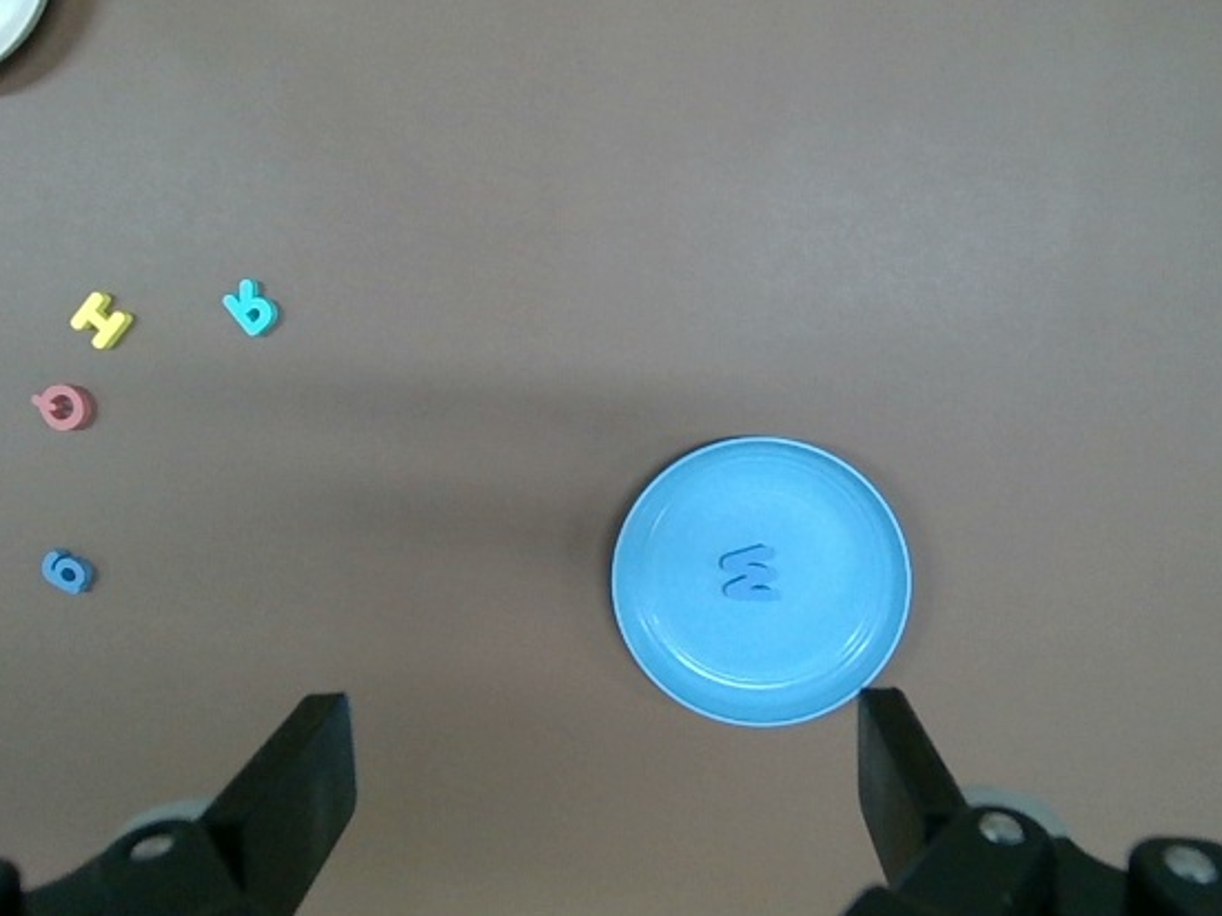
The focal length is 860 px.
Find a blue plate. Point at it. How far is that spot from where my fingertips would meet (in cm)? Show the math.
Where the fingertips would meet: at (607, 702), depth ~ 16.4 cm
Blue plate: at (759, 553), depth ~ 58.4 cm
Forward = object depth - fingertip depth = 58.4 - 16.4 = 42.0 cm
Right of the fingertips ~ 7.6 cm
Down from the fingertips ~ 5.2 cm
Straight-line distance = sqrt(forward**2 + right**2 + down**2) = sqrt(42.0**2 + 7.6**2 + 5.2**2) = 43.0 cm
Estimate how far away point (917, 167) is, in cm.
56.0
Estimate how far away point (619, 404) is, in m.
0.587
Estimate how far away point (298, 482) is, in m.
0.607
